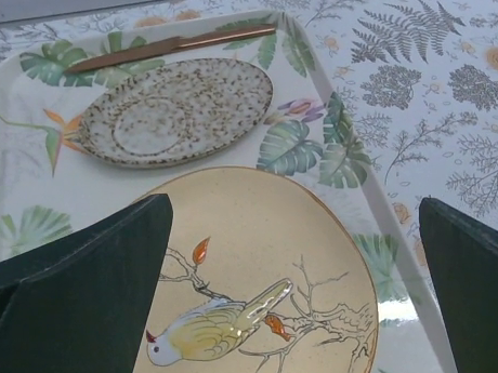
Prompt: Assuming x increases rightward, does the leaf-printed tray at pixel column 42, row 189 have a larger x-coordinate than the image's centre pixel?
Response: no

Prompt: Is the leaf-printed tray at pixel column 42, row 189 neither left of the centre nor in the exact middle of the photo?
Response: no

